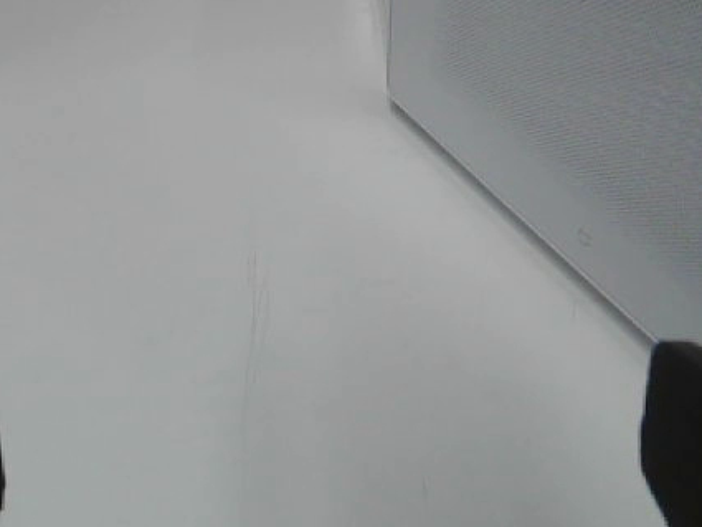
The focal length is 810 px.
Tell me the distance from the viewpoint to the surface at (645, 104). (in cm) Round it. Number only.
35

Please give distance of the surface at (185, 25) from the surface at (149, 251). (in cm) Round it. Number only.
22

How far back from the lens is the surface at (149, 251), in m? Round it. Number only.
0.48

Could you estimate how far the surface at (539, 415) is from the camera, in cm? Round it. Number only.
40

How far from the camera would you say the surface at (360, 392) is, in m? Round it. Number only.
0.41

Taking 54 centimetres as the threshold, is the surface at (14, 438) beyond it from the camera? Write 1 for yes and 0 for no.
0

